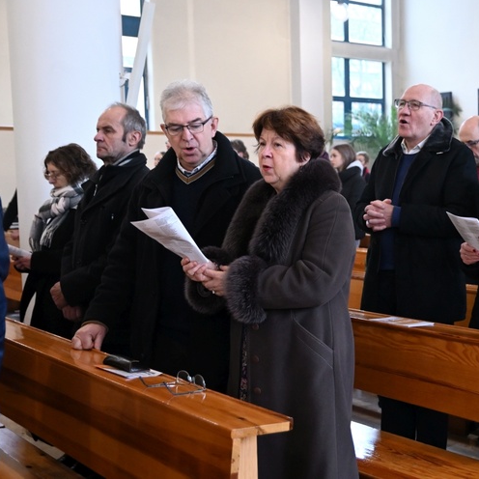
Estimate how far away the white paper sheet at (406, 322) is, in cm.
303.3
